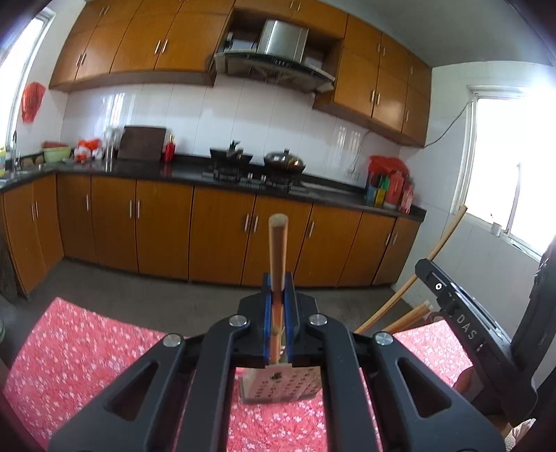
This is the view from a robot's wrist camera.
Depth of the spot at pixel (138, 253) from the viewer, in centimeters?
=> 121.3
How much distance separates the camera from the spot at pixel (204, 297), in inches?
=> 51.7
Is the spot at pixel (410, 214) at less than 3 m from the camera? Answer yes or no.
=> yes
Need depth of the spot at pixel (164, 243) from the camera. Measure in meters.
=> 1.236
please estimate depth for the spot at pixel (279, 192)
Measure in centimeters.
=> 129.5
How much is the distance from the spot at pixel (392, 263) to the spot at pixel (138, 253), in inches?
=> 81.9
